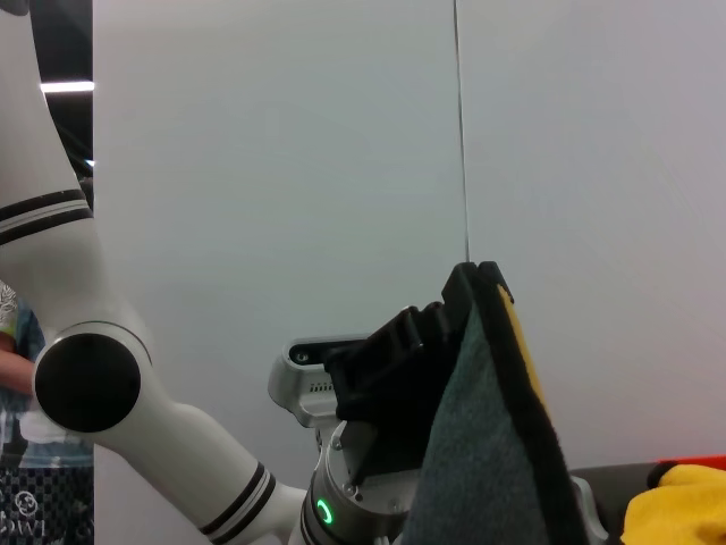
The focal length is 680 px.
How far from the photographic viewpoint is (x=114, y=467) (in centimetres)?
69.7

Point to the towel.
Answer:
(487, 453)

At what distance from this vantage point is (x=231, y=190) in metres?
0.737

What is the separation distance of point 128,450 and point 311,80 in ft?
1.506

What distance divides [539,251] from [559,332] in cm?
8.9

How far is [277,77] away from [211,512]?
0.475 metres

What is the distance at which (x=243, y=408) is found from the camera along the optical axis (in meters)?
0.724

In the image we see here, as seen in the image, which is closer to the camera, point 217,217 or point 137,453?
point 137,453

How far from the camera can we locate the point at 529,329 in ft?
2.421

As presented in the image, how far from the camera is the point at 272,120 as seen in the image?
0.740 meters

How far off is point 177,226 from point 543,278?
15.63 inches

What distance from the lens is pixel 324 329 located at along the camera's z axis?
2.400ft

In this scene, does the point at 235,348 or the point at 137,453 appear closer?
the point at 137,453

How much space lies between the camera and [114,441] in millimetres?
416

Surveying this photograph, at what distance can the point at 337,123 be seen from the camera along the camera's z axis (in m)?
0.741

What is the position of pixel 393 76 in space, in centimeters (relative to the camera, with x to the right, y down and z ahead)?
(2.4, -21.3, 74.3)

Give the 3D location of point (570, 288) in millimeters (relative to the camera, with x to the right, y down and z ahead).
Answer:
(215, 16, 745)
